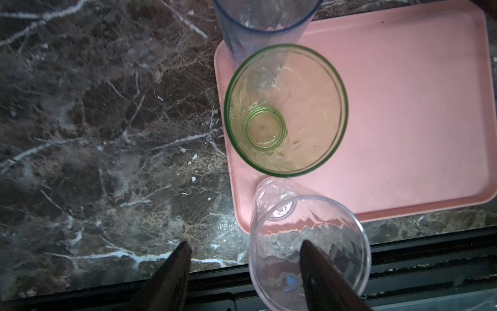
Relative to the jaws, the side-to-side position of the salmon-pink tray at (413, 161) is 9.9 inches to the right.
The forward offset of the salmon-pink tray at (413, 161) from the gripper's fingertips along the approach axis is 6.2 inches.
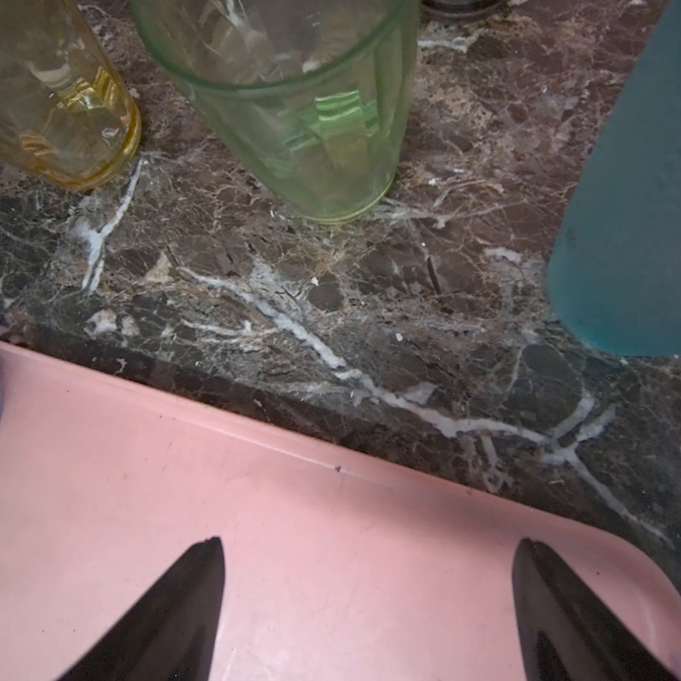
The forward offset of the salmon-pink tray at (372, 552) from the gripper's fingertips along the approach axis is 1.7 inches.
